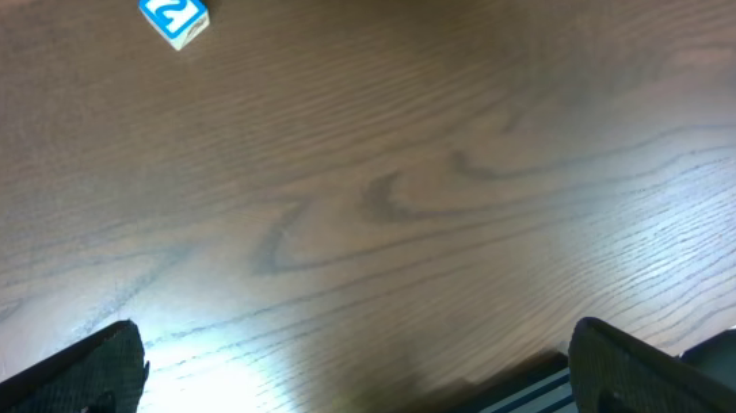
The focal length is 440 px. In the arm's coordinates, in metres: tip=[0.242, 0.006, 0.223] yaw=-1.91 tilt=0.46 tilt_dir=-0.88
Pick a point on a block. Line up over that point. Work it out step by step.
Block: at (174, 10)
Going straight down, the gripper lands at: (270, 228)
Offset right in the image ≈ -0.061 m
Offset up in the image ≈ 0.141 m
Image right, in the arm's axes = (cos(yaw), sin(yaw)) = (cos(-1.91), sin(-1.91)) = (-0.333, -0.943)
Image up, in the arm's axes = (-sin(yaw), cos(yaw)) = (0.943, -0.333)
Move = offset right × image right + offset up × image up = -0.061 × (-0.333, -0.943) + 0.141 × (0.943, -0.333) = (0.153, 0.011) m
New position = tip + move = (0.242, 0.006) + (0.153, 0.011) = (0.395, 0.017) m
Length of the move = √(0.153² + 0.011²) = 0.153 m
Lined up already (within 0.02 m)? 0.153 ≥ 0.02, so no
